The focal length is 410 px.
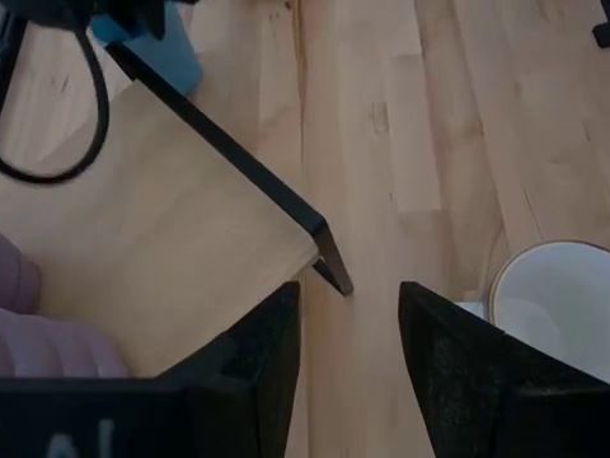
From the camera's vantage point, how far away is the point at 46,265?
0.862ft

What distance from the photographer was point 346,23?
0.486 meters

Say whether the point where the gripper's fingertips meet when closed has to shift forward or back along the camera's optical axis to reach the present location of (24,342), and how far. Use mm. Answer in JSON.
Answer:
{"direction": "forward", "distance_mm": 61}

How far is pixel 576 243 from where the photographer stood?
0.238 m

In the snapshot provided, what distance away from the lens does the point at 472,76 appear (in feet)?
1.412

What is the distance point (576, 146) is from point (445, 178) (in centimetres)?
12.8

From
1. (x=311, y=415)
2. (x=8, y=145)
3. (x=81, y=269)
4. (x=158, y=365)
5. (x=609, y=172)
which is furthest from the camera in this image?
(x=8, y=145)

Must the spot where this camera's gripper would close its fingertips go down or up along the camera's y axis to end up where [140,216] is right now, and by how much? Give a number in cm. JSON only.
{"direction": "up", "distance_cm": 2.8}

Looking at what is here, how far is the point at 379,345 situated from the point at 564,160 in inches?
9.77

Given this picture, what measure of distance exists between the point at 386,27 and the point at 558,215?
0.281 meters

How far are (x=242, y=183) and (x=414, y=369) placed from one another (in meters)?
0.187

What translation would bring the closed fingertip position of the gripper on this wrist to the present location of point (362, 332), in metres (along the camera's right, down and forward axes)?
(0.036, 0.070, 0.247)

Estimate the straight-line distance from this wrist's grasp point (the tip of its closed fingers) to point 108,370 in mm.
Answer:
155

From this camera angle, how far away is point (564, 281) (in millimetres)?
238

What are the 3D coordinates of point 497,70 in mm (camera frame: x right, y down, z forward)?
(204, -167, 428)

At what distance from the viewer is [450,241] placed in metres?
0.372

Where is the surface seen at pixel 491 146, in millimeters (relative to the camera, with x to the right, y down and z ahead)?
(183, -81, 398)

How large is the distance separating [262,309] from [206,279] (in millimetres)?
160

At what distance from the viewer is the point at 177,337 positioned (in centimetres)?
23.0

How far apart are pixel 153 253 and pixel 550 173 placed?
1.162 ft

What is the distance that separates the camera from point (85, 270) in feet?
0.840

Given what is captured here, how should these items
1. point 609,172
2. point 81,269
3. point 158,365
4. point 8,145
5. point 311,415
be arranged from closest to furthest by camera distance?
point 158,365
point 81,269
point 311,415
point 609,172
point 8,145

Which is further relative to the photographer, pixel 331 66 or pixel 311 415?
pixel 331 66

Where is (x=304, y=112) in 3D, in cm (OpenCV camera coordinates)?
(0.0, -12.6, 45.0)

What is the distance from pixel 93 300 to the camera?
0.811 ft

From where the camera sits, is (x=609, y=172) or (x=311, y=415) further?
(x=609, y=172)

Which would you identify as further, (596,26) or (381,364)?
(596,26)
